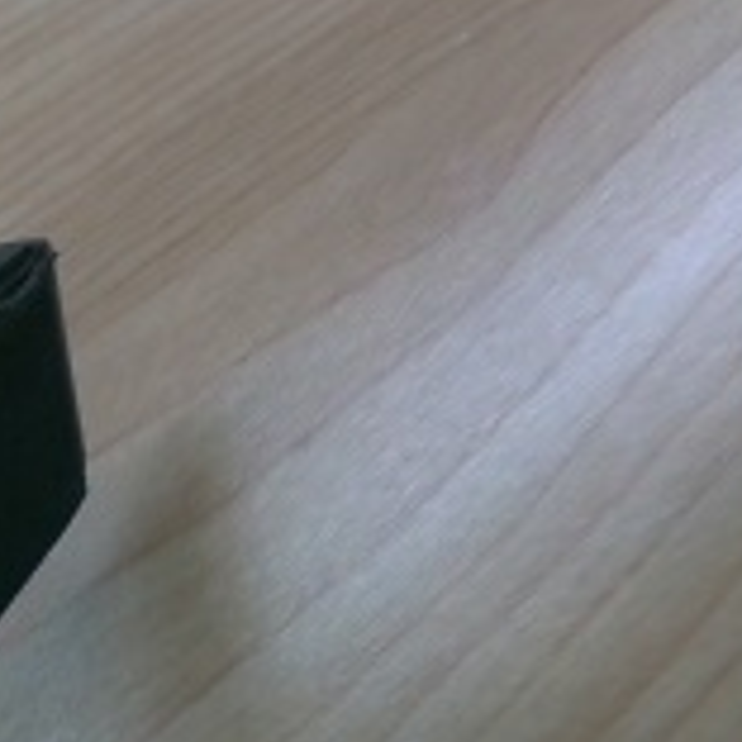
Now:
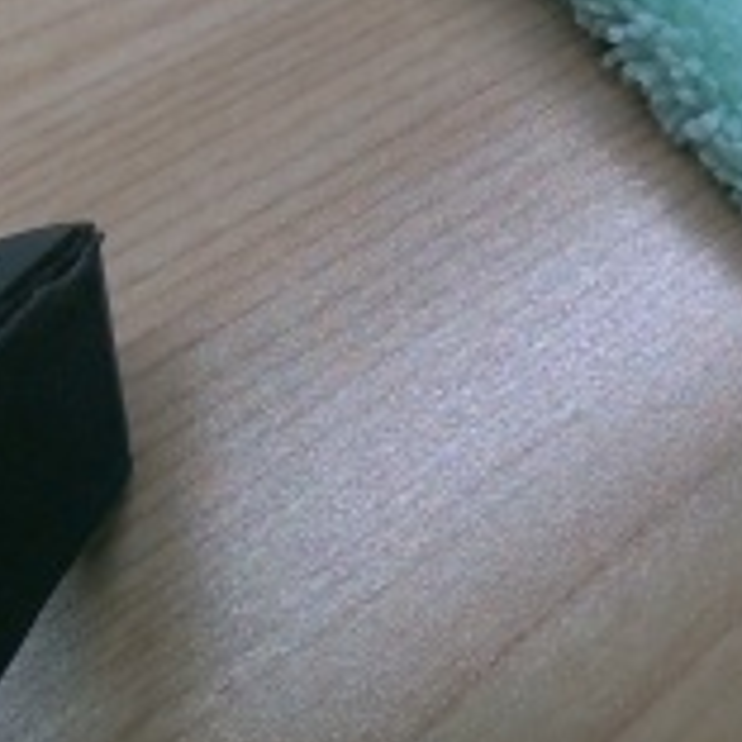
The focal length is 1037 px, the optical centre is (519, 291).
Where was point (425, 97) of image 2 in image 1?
out of view
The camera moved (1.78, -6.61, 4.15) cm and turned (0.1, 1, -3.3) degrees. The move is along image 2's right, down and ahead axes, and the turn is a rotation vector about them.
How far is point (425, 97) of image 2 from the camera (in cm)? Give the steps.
In image 1: out of view, so can't triangulate
Depth by eye ≈ 11.5 cm
